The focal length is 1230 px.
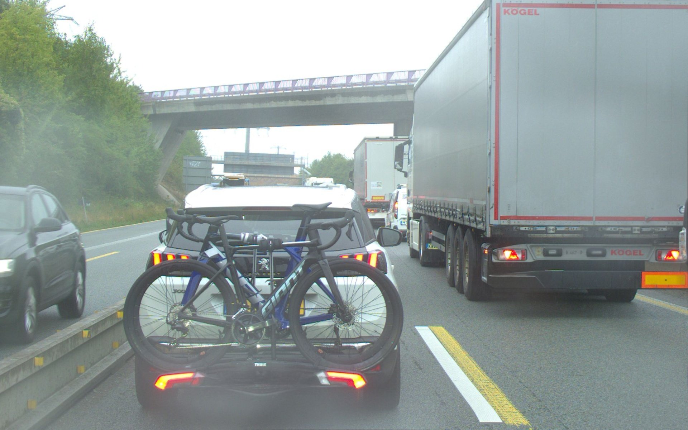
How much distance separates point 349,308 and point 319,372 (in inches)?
16.5

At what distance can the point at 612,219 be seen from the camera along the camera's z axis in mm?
14582

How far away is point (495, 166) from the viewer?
14768 mm

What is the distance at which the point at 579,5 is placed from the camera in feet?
47.8

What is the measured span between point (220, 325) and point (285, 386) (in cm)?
80

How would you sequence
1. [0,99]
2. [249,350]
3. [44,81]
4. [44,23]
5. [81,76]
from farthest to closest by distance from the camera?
[81,76] → [44,23] → [44,81] → [0,99] → [249,350]

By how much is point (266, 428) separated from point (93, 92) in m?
68.8

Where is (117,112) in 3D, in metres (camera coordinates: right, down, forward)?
(-13.69, -5.96, 74.97)

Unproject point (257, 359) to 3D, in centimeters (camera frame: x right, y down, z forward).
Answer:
(-50, 87, 719)

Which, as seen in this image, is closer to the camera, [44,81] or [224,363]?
[224,363]

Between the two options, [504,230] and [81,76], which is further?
[81,76]

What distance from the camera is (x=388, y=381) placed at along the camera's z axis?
7157 millimetres

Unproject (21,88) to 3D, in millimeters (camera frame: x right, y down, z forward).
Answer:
(-15018, -5683, 57566)

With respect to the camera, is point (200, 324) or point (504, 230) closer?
point (200, 324)

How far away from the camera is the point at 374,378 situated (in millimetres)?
7206

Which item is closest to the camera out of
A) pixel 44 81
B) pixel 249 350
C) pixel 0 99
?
pixel 249 350

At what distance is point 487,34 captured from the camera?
47.9ft

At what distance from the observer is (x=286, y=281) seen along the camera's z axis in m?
7.19

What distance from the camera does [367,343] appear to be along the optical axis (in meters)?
7.27

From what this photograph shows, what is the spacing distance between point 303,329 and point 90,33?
68.9 m

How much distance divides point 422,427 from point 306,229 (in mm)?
1352

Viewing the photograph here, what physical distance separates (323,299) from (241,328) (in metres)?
0.54

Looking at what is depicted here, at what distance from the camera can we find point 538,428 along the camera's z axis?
805 cm
